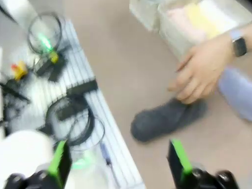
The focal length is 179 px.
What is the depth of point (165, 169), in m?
0.443
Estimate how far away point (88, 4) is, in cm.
84.1
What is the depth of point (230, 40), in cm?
32.5
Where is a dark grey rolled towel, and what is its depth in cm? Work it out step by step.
Pixel: (168, 118)
Opposite edges: (130, 132), (205, 102)
Apparent size = √((205 - 130)² + (132 - 102)²) = 81 px
Actual size ≈ 21.2 cm
Distance from the camera = focal length × actual size / apparent size = 179 × 21.2 / 81 = 46.8 cm
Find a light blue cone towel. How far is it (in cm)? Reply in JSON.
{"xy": [249, 99], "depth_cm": 36.7}
